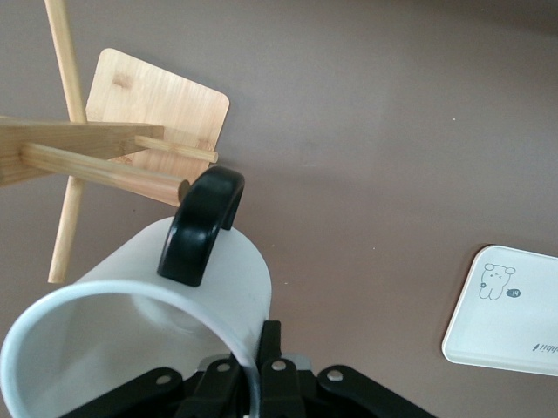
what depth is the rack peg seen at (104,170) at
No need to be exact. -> 14 cm or so.
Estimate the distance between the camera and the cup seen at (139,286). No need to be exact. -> About 11 cm.
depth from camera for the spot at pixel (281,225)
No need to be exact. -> It's 49 cm away.
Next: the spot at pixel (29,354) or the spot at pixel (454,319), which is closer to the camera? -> The spot at pixel (29,354) is the nearer one.
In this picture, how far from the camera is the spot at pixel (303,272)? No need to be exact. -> Maybe 51 cm.
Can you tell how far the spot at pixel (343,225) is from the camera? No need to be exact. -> Depth: 50 cm.
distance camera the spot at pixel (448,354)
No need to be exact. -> It's about 58 cm away.
